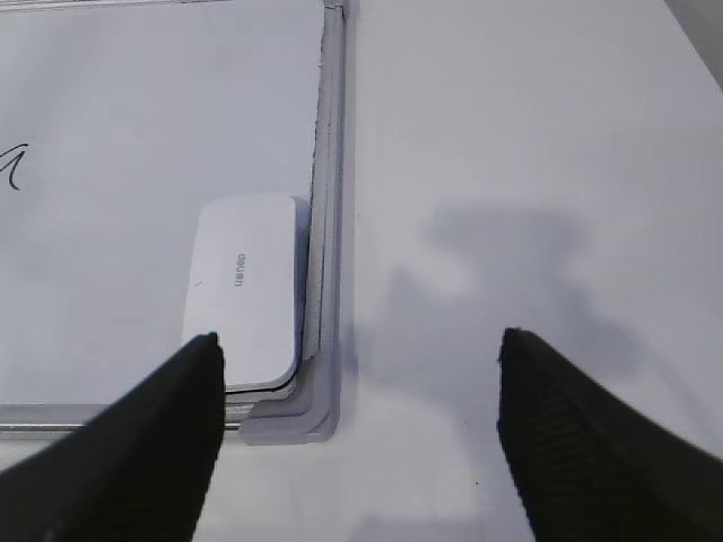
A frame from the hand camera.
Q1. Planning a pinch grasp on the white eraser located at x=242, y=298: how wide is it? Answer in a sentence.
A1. I'd estimate 7 cm.

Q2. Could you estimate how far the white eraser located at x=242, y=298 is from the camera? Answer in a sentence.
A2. The camera is 32 cm from the white eraser located at x=242, y=298.

